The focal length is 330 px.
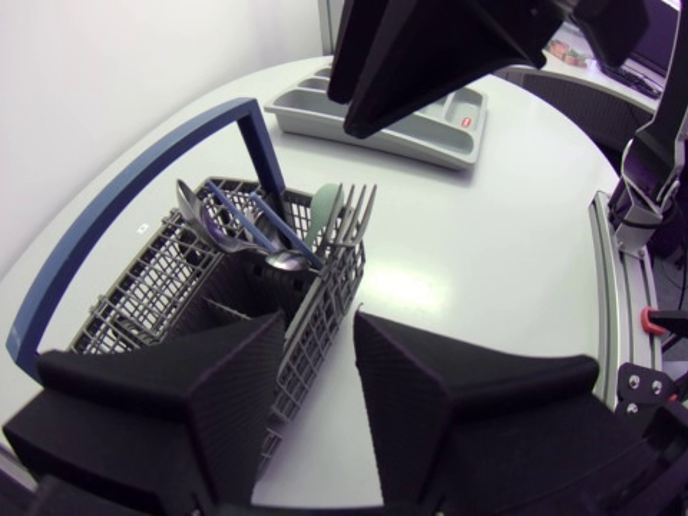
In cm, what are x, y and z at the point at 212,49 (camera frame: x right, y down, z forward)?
(-34.8, -56.3, 69.5)

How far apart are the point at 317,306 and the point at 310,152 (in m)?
0.356

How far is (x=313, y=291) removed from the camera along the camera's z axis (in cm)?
20.1

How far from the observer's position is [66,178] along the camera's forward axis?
46.7 cm

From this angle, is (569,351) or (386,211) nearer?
(569,351)

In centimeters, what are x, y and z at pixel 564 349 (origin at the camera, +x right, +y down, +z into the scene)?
(23.5, 10.0, 27.9)

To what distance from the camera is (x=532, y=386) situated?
43 millimetres

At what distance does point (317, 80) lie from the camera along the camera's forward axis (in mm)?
575

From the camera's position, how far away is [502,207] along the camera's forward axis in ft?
1.337

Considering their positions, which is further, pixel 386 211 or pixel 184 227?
pixel 386 211

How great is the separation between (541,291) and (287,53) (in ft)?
3.607

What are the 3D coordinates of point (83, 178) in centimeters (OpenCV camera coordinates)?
(-54.7, -15.9, 50.8)

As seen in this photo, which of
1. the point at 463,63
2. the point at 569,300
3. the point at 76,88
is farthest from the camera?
the point at 76,88

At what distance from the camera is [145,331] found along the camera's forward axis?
0.189 m

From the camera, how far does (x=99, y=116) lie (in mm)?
490

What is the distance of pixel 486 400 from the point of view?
0.043 metres

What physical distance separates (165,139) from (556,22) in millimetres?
182

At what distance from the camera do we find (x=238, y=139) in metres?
0.543

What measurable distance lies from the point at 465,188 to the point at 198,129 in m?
0.378

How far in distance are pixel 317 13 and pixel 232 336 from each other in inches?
54.54

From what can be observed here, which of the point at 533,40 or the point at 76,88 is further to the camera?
the point at 76,88

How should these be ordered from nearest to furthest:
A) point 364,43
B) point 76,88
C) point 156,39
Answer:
1. point 364,43
2. point 76,88
3. point 156,39

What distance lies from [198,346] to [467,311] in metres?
0.303
